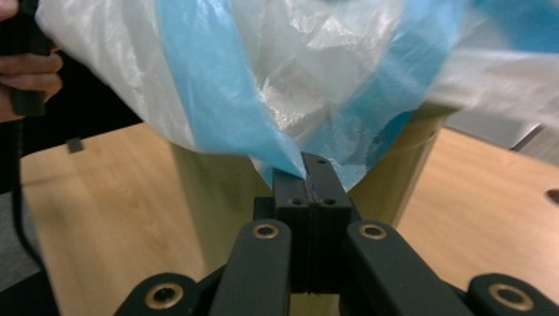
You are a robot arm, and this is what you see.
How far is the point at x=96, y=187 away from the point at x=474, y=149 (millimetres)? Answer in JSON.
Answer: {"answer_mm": 557}
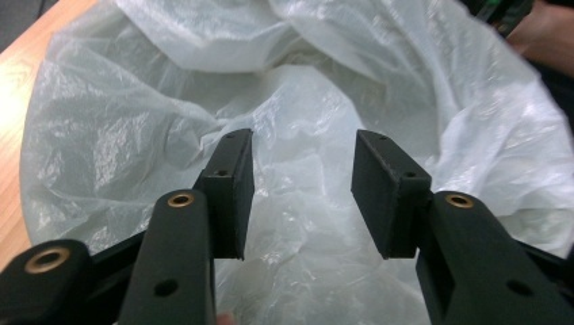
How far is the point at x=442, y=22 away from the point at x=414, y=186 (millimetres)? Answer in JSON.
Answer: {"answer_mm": 111}
